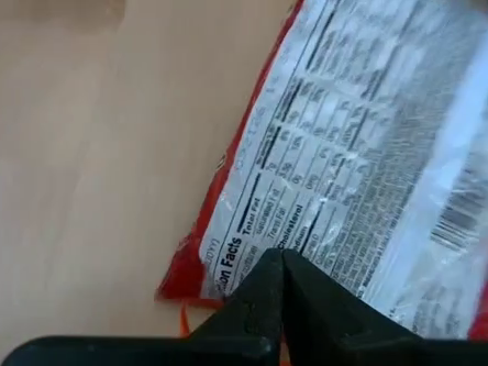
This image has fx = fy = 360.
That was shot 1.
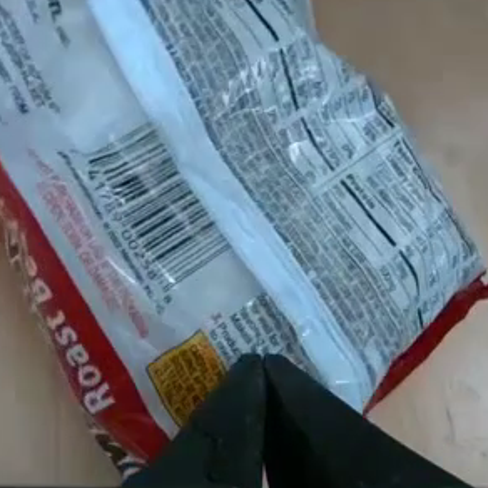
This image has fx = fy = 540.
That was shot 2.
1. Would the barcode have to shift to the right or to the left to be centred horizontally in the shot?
Right
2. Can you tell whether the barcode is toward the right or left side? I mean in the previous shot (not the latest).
Right
